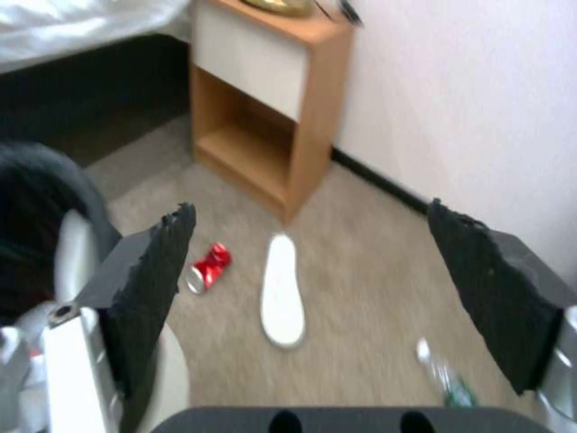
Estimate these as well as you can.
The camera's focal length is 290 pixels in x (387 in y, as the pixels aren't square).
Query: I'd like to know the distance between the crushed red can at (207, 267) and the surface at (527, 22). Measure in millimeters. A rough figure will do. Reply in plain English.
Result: Between the crushed red can at (207, 267) and the surface at (527, 22), the distance is 950 millimeters.
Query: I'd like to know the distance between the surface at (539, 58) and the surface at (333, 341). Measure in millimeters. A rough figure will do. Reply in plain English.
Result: Between the surface at (539, 58) and the surface at (333, 341), the distance is 773 millimeters.
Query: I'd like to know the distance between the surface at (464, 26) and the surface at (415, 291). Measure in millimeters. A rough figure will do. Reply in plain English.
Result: Between the surface at (464, 26) and the surface at (415, 291), the distance is 590 millimeters.
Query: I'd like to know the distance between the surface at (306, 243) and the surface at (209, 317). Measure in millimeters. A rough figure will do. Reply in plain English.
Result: Between the surface at (306, 243) and the surface at (209, 317), the distance is 348 millimeters.
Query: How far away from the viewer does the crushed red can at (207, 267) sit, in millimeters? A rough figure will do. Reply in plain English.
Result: From where the picture was taken, the crushed red can at (207, 267) is about 752 millimeters away.
